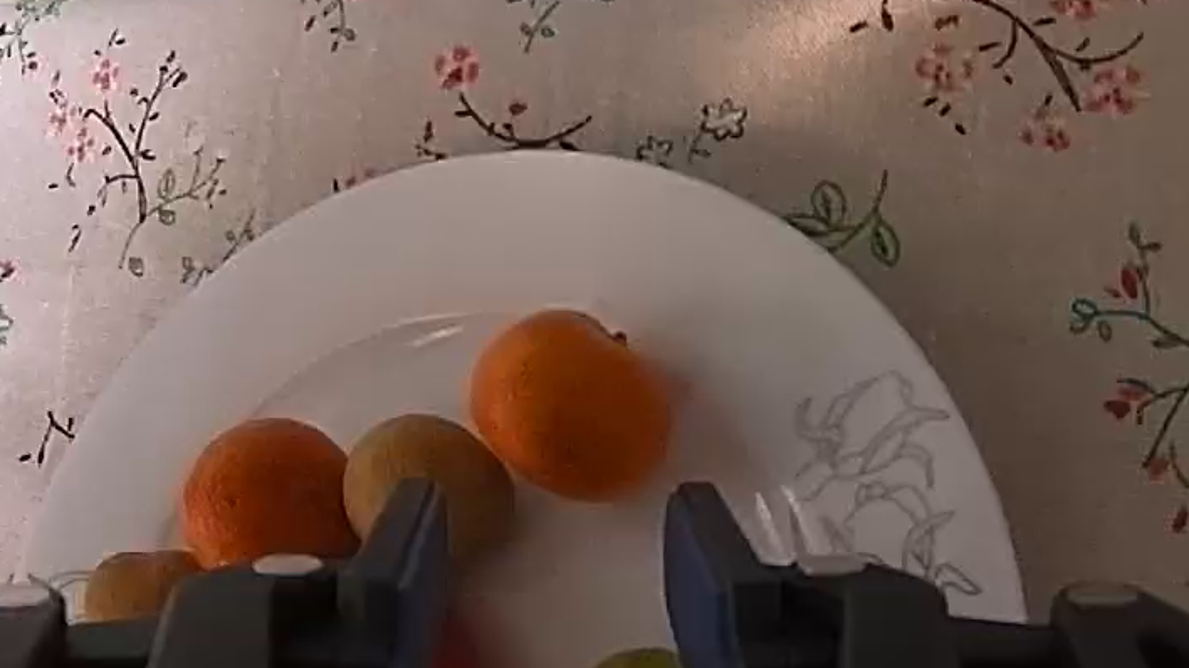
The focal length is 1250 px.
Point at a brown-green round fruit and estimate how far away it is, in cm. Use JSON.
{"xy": [413, 448], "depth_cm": 20.5}
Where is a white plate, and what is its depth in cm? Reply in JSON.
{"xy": [358, 311], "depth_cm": 24.7}
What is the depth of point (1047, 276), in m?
0.196
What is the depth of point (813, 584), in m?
0.096
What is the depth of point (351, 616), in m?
0.097
